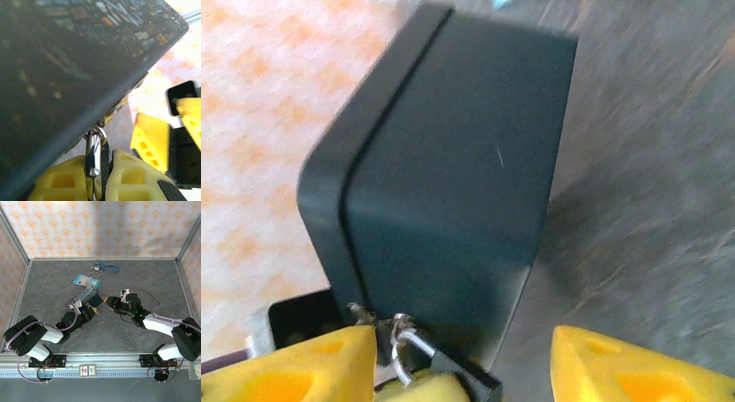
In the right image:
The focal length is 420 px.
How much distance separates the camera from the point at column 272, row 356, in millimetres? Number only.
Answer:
77
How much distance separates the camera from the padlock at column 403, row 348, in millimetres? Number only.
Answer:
180
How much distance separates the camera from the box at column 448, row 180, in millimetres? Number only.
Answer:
130
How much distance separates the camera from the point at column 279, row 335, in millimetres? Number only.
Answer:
200
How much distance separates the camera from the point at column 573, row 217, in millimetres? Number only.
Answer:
268
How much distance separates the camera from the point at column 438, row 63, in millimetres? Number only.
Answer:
163
